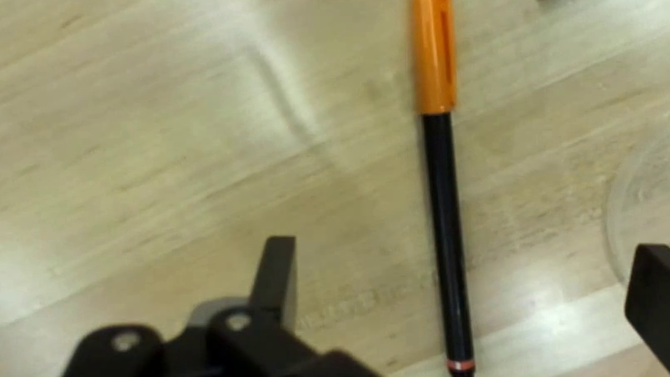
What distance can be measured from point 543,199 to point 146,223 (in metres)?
0.14

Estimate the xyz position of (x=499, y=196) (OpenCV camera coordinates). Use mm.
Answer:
(59, 3, 216)

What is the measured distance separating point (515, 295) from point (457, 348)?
0.03m

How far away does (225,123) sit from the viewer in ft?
0.70

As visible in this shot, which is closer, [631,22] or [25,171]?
[631,22]

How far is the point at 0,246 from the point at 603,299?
0.22 metres

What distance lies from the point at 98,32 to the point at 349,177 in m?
0.10

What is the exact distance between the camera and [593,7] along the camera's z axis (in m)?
0.20

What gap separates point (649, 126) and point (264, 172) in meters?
0.14

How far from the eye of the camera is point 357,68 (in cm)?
20.8

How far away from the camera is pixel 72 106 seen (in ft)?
0.70

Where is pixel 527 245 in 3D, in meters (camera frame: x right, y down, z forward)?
(0.070, 0.021, 0.220)

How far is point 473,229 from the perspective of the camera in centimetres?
21.9

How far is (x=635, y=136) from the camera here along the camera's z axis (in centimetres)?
20.9

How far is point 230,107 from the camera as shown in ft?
0.70

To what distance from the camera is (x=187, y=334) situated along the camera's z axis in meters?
0.12

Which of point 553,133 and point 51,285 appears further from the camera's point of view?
point 51,285

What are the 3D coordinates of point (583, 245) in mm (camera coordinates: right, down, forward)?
(90, 21, 219)

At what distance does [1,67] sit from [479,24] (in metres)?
0.16

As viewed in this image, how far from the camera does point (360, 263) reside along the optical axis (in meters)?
0.22

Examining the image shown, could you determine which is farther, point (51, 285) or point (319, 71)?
point (51, 285)
